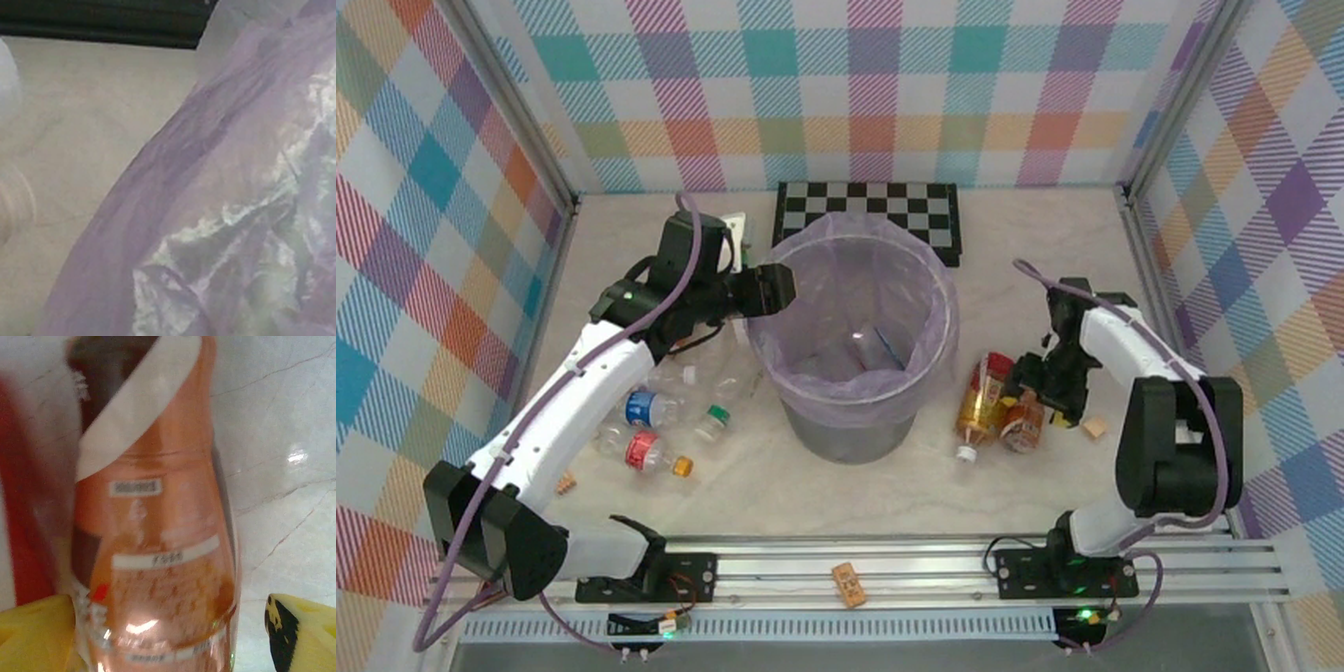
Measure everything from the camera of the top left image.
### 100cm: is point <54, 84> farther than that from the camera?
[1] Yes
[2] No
[2] No

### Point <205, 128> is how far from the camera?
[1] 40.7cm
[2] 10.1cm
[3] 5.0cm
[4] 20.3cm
[2] 10.1cm

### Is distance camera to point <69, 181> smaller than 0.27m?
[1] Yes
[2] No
[2] No

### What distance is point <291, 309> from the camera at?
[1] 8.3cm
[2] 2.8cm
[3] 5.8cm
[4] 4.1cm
[1] 8.3cm

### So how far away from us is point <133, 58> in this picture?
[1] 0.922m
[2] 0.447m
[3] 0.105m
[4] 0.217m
[2] 0.447m

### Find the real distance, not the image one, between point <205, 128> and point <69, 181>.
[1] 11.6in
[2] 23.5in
[1] 11.6in

